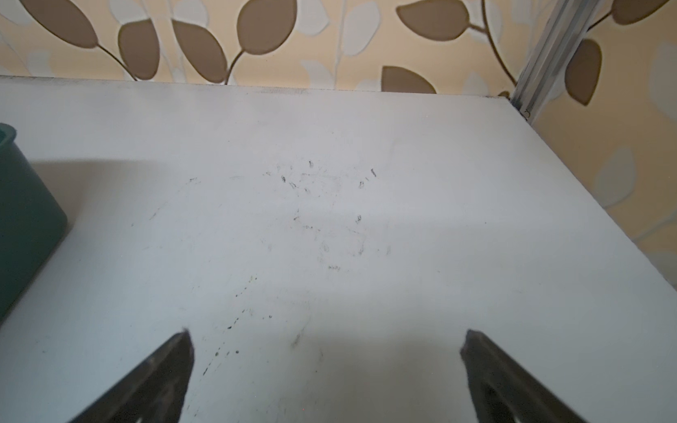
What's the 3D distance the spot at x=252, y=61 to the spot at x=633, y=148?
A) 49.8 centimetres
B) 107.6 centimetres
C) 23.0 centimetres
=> A
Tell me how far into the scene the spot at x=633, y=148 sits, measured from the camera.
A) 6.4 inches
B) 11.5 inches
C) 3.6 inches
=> B
